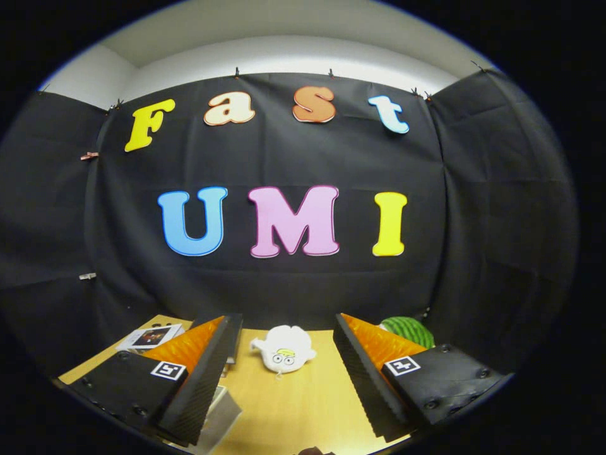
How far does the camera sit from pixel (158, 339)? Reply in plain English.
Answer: Pixel (158, 339) is at a depth of 18.4 inches.
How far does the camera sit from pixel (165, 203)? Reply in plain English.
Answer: Pixel (165, 203) is at a depth of 32.6 inches.
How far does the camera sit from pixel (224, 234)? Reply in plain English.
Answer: Pixel (224, 234) is at a depth of 33.5 inches.
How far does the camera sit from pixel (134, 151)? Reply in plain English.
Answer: Pixel (134, 151) is at a depth of 31.0 inches.
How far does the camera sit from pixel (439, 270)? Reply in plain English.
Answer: Pixel (439, 270) is at a depth of 36.8 inches.
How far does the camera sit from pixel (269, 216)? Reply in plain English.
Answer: Pixel (269, 216) is at a depth of 33.8 inches.
